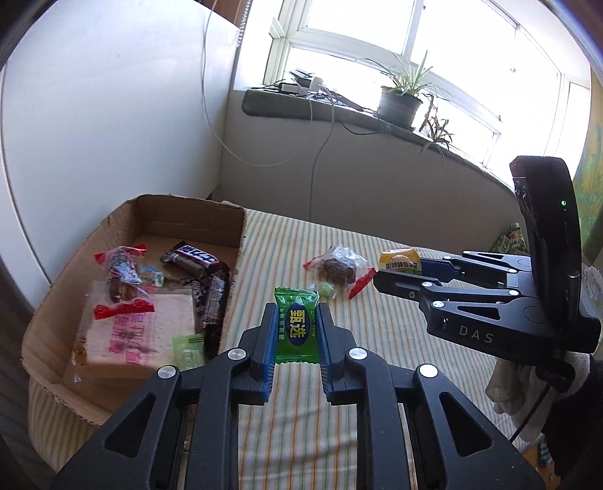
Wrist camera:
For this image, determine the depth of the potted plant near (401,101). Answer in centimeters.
53.7 cm
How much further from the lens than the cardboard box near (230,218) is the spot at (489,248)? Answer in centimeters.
49.2 cm
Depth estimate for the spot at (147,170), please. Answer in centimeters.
33.0 cm
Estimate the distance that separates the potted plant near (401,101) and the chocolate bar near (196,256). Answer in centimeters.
68.1 cm
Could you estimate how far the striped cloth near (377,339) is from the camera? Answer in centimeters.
24.3 cm
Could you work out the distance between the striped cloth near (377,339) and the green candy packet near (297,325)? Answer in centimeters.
17.2 cm
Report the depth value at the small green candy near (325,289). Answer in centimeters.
27.3 cm
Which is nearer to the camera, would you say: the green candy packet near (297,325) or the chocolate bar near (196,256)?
The green candy packet
